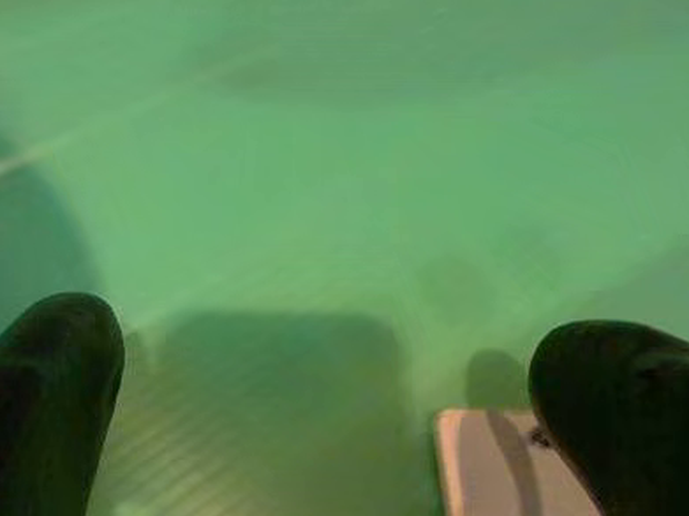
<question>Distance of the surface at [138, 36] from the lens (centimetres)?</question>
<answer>18.4</answer>
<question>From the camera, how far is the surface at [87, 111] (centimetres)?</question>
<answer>16.5</answer>
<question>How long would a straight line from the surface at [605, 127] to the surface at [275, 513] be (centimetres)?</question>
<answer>14.0</answer>
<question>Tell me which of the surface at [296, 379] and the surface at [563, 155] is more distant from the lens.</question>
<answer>surface at [563, 155]</answer>
